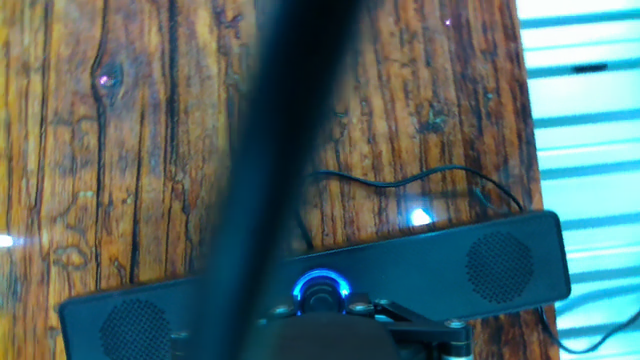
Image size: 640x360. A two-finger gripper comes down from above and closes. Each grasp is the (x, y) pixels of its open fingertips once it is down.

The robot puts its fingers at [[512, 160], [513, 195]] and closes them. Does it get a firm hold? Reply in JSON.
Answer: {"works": false, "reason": "slips"}

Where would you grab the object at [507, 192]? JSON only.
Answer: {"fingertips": [[458, 188], [462, 153]]}

